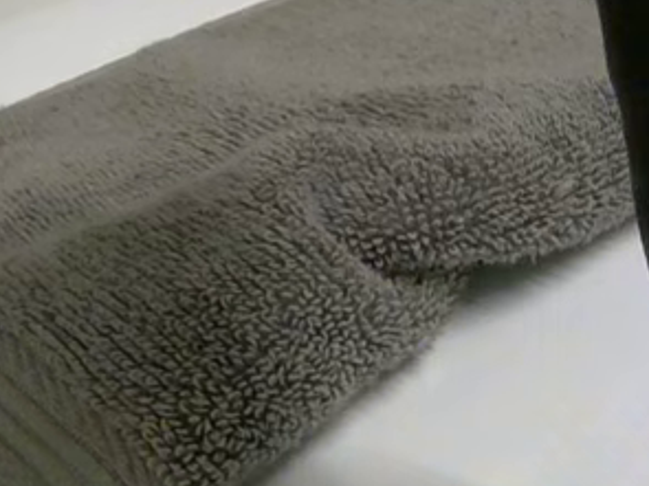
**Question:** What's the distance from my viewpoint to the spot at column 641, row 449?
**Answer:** About 17.8cm from the camera.

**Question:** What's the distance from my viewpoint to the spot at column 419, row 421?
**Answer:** About 18.8cm from the camera.

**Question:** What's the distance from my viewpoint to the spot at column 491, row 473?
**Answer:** About 17.6cm from the camera.

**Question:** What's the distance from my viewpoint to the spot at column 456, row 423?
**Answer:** About 18.7cm from the camera.

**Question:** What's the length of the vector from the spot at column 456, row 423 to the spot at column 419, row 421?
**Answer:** roughly 0.8cm

